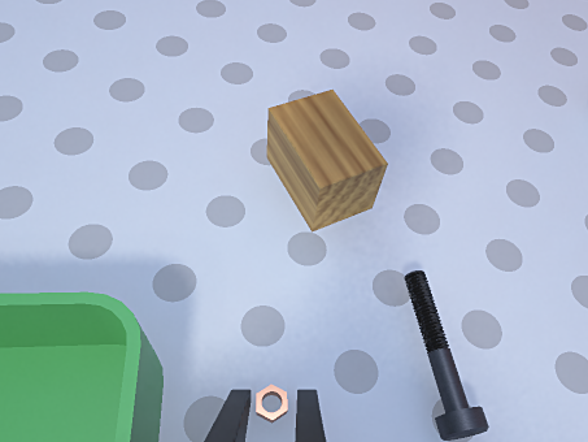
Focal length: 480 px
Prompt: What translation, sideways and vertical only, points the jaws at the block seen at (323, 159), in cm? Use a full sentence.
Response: The horizontal and vertical correction to target the block seen at (323, 159) is 1.7 cm right and 7.1 cm up.

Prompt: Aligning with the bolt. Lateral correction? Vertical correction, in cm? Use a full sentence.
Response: In the plane at right angles to the fingers, the tool must move to align with the bolt by 5.5 cm right and 0.8 cm up.

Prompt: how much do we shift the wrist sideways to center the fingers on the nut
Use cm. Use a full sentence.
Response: The left/right displacement of the nut relative to the tool tip is 0.3 cm left.

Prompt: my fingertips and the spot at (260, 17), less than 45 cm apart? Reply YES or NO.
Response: YES

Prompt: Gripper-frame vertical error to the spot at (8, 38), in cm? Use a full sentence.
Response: Measured in the wrist cam image, the spot at (8, 38)'s vertical distance from the end effector's aim line is 12.1 cm up.

